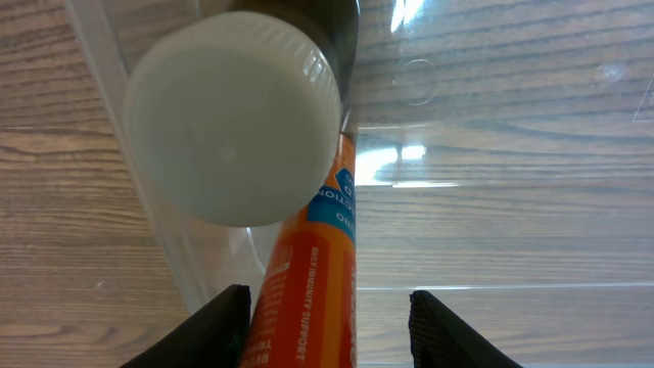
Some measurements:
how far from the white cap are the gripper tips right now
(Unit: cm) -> Close to 6.9 centimeters.
